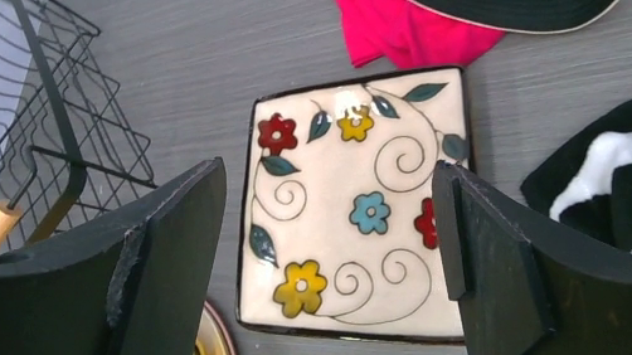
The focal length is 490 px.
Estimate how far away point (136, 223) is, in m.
0.10
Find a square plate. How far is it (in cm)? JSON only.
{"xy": [355, 208], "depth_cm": 41.0}
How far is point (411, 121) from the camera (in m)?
0.41
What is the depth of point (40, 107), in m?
0.73
